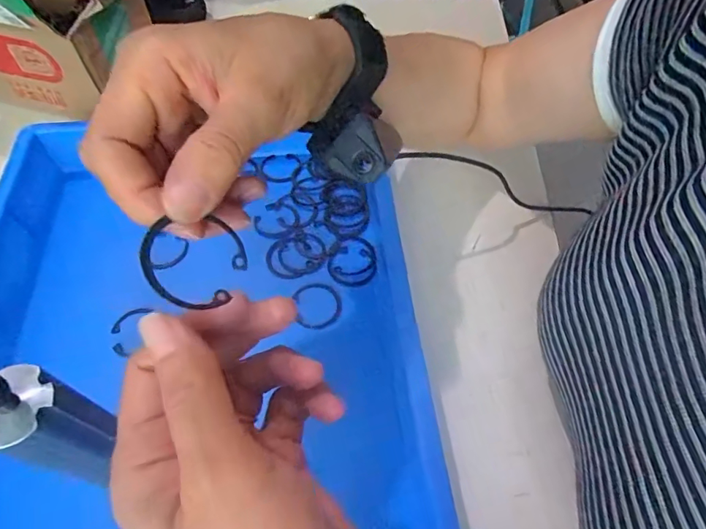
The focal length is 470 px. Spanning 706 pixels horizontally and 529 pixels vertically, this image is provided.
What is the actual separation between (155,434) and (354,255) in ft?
0.756

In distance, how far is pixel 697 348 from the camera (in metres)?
0.178

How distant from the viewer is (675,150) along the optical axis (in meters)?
0.220

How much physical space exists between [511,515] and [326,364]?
0.141 m

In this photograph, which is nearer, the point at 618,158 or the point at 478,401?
the point at 618,158

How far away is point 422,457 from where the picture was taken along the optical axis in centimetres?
28.6

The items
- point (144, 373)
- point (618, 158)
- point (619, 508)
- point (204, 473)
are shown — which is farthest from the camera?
point (618, 158)

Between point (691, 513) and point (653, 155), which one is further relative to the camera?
point (653, 155)

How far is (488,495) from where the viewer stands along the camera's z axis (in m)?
0.272

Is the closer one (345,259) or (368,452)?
(368,452)

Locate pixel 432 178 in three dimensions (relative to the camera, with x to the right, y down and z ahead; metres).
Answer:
(0.066, -0.072, 0.395)

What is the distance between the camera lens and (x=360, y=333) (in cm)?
33.1

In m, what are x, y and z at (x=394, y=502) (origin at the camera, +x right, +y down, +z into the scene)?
(0.023, 0.135, 0.268)

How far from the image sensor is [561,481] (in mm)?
279

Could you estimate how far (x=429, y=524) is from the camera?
0.258 metres

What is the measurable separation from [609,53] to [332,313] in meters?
0.228

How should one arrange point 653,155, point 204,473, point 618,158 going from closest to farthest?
point 204,473 → point 653,155 → point 618,158

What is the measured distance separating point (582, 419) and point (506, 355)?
0.084 m

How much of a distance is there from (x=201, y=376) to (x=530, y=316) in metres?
0.259

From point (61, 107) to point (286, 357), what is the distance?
42.4 cm

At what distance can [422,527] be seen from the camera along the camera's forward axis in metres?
0.257

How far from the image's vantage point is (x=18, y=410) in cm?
17.2

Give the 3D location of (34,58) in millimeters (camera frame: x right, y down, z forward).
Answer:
(-275, -178, 409)
